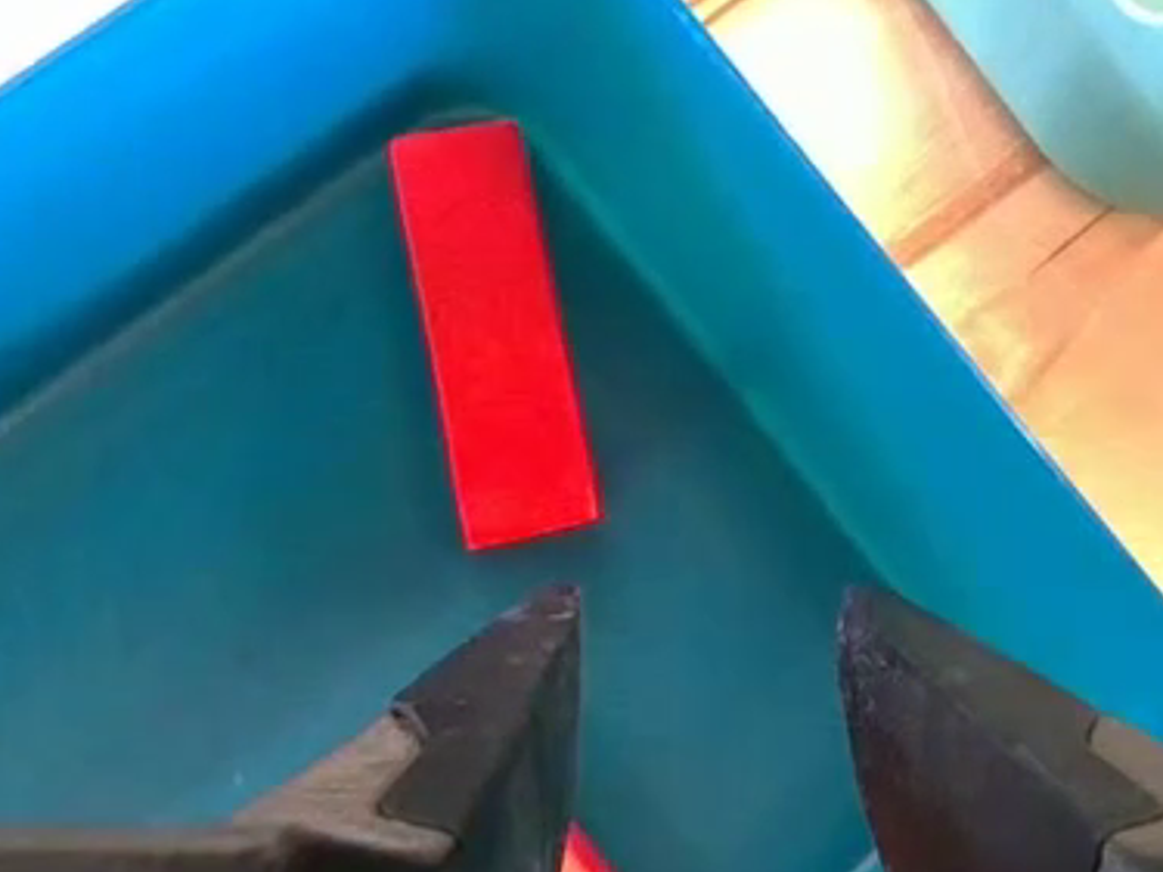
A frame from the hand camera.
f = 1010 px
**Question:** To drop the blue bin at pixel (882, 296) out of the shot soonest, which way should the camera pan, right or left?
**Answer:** left

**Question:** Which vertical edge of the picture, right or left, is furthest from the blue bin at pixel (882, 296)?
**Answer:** left

